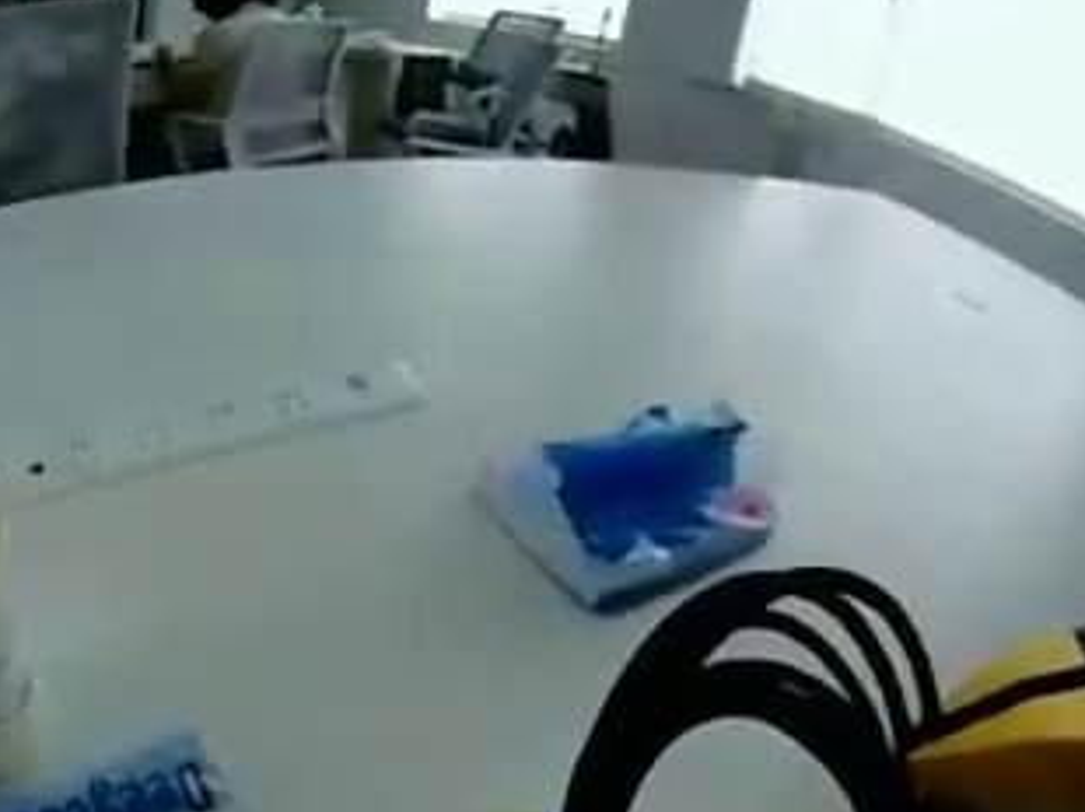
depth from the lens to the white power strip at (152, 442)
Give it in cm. Looks like 35.1 cm.
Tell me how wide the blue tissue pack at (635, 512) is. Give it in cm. The blue tissue pack at (635, 512): about 8.1 cm.
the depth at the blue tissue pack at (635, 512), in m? It's about 0.362 m away.
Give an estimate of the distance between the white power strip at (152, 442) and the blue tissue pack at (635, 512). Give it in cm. Around 26.9 cm, point to point.
